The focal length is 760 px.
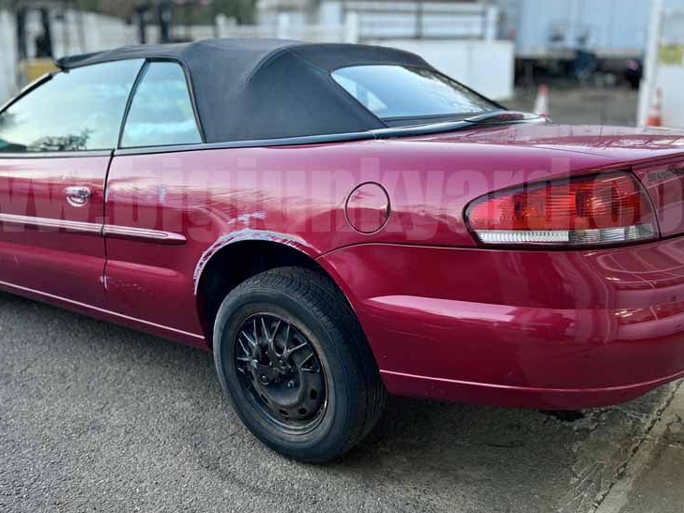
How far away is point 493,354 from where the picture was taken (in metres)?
2.24

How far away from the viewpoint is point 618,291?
2142 mm

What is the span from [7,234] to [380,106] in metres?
1.99

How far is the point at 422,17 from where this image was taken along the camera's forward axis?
17853 mm

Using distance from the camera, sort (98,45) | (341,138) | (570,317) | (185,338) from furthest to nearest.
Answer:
1. (98,45)
2. (185,338)
3. (341,138)
4. (570,317)

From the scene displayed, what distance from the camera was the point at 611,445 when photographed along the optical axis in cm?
287

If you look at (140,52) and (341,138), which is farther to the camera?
(140,52)

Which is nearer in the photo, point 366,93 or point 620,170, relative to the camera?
point 620,170

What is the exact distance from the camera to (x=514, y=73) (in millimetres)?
22083

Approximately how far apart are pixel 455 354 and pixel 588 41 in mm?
22642

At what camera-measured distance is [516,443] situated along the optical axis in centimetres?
292

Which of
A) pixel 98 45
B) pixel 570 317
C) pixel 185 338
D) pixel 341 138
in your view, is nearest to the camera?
pixel 570 317

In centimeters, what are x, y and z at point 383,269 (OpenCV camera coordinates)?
(13, 4, 235)

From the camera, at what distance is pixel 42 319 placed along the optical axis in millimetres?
4182

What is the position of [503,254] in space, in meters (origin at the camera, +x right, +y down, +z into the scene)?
(0.46, -0.01, 2.18)

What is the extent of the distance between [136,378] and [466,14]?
17.0m

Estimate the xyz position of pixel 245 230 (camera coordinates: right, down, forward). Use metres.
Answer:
(-0.34, -0.09, 2.68)

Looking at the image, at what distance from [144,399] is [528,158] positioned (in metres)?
1.93

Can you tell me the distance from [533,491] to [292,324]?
3.22ft

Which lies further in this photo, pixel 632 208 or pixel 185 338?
pixel 185 338

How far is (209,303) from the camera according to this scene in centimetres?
298

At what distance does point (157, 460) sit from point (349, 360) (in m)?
0.84

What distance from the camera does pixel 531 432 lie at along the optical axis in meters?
2.99
